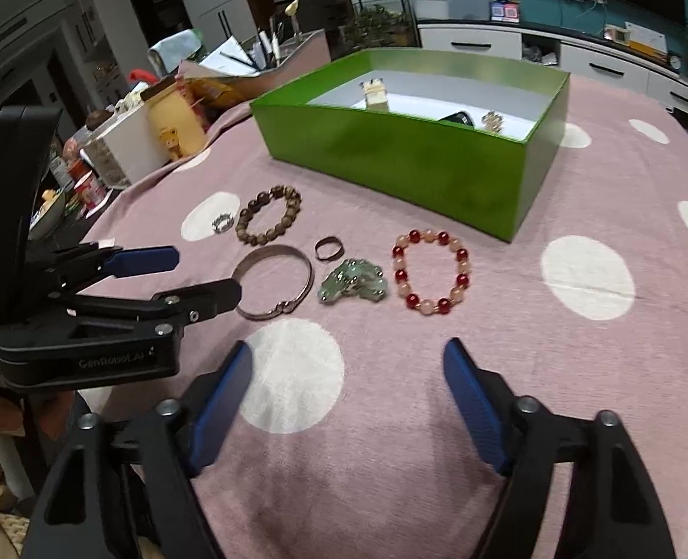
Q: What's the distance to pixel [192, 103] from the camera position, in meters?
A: 0.441
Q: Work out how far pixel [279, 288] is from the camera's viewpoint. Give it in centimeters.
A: 20.6
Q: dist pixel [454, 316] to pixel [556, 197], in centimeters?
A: 14.0
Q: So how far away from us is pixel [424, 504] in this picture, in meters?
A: 0.107
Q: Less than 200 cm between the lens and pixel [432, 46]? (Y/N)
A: Y
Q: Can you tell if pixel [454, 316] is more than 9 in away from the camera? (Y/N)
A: N
